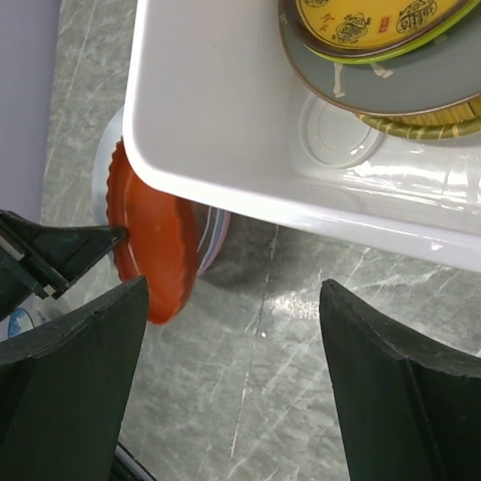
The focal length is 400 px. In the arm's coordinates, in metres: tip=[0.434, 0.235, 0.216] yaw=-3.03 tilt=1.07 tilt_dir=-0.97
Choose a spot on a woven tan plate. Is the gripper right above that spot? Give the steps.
Woven tan plate: pixel (478, 110)
Spot straight below the gripper: (408, 265)
Error right in the image ≈ 0.058 m
Error up in the image ≈ 0.092 m
Image right, in the arm's axes = (cos(yaw), sin(yaw)) = (cos(-3.03), sin(-3.03)) = (-0.994, -0.111)
Image up, in the arm's axes = (-sin(yaw), cos(yaw)) = (0.111, -0.994)
Move = error right · image right + error up · image up = 0.058 · (-0.994, -0.111) + 0.092 · (0.111, -0.994) = (-0.047, -0.098) m
Goal = tip + move = (0.434, 0.235) + (-0.047, -0.098) = (0.387, 0.137) m
Distance to move = √((-0.047)² + (-0.098)²) = 0.109 m
Lined up (within 0.02 m)? 0.109 ≥ 0.02, so no
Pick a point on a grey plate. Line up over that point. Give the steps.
Grey plate: pixel (478, 60)
Spot straight below the gripper: (408, 265)
Error right in the image ≈ 0.063 m
Error up in the image ≈ 0.110 m
Image right, in the arm's axes = (cos(yaw), sin(yaw)) = (cos(-3.03), sin(-3.03)) = (-0.994, -0.111)
Image up, in the arm's axes = (-sin(yaw), cos(yaw)) = (0.111, -0.994)
Move = error right · image right + error up · image up = 0.063 · (-0.994, -0.111) + 0.110 · (0.111, -0.994) = (-0.050, -0.116) m
Goal = tip + move = (0.434, 0.235) + (-0.050, -0.116) = (0.384, 0.119) m
Distance to move = √((-0.050)² + (-0.116)²) = 0.126 m
Lined up already (within 0.02 m)? 0.126 ≥ 0.02, so no
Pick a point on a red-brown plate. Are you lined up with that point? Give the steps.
Red-brown plate: pixel (142, 251)
Spot straight below the gripper: (408, 265)
Error right in the image ≈ -0.253 m
Error up in the image ≈ 0.008 m
Image right, in the arm's axes = (cos(yaw), sin(yaw)) = (cos(-3.03), sin(-3.03)) = (-0.994, -0.111)
Image up, in the arm's axes = (-sin(yaw), cos(yaw)) = (0.111, -0.994)
Move = error right · image right + error up · image up = -0.253 · (-0.994, -0.111) + 0.008 · (0.111, -0.994) = (0.252, 0.020) m
Goal = tip + move = (0.434, 0.235) + (0.252, 0.020) = (0.686, 0.255) m
Distance to move = √(0.252² + 0.020²) = 0.253 m
Lined up (within 0.02 m)? 0.253 ≥ 0.02, so no
